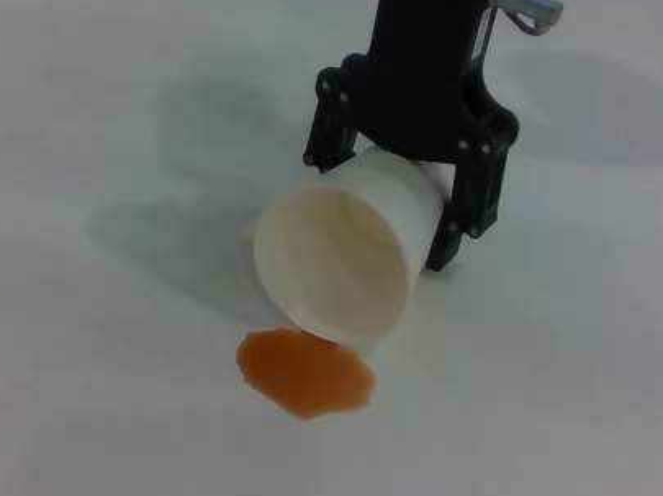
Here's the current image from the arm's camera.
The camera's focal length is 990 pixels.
Who's closer to the camera, the point at [580, 467] or the point at [202, 131]?
the point at [580, 467]
Who's closer to the camera, the cup @ [338, 264] or the point at [146, 139]?
the cup @ [338, 264]
Who's closer to the camera, the point at [536, 434] or the point at [596, 256]?
the point at [536, 434]
need distance the point at [149, 410] to the cup @ [338, 264]
[centimeters] A rough figure will do.
11 centimetres
Find the depth of the point at [135, 477]. [centimeters] A rough figure will do.
36 centimetres
